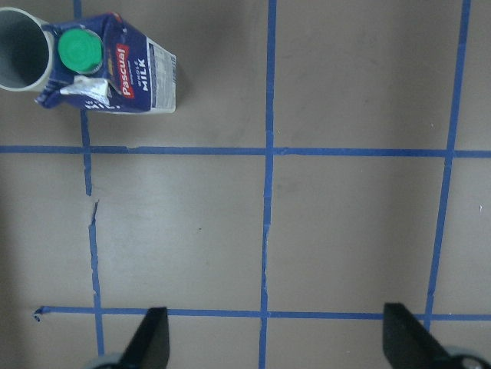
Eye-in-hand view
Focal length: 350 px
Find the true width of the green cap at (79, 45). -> approx. 3.3 cm
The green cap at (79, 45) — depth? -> approx. 26.5 cm
